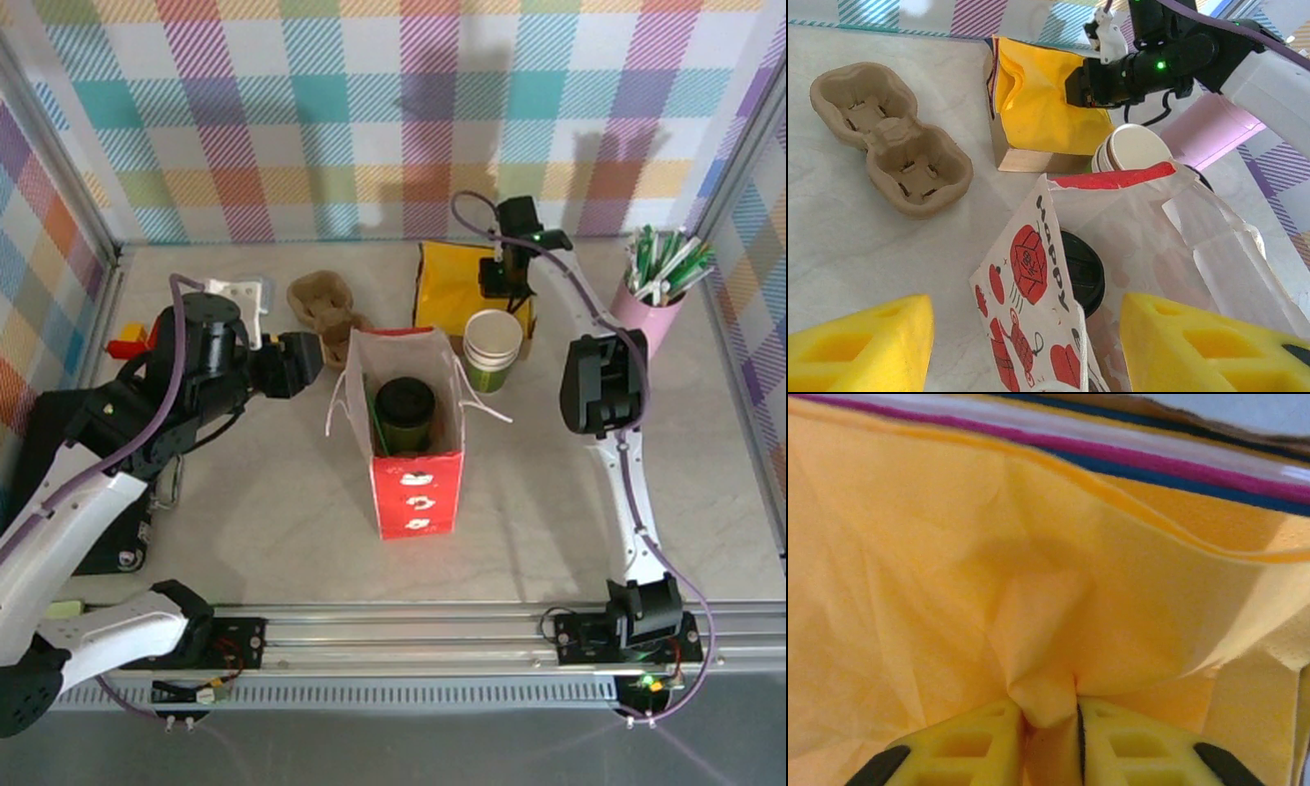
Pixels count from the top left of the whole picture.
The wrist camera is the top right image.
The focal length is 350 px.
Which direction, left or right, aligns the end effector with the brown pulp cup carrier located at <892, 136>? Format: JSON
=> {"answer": "left"}
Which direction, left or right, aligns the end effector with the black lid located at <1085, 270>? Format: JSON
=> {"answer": "right"}
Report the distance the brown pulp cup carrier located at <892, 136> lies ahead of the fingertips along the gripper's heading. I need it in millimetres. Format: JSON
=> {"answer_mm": 311}
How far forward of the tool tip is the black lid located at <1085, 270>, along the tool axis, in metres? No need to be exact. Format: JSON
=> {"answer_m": 0.18}
